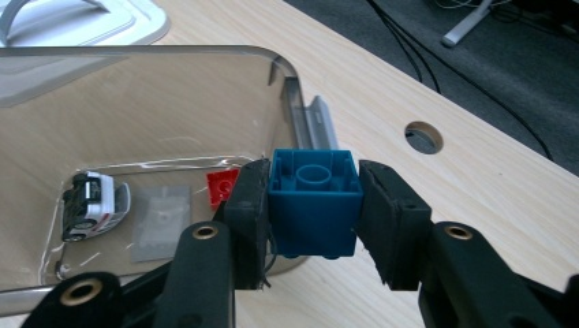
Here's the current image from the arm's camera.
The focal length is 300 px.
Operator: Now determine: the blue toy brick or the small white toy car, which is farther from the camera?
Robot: small white toy car
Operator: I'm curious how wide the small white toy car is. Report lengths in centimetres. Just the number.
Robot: 5.4
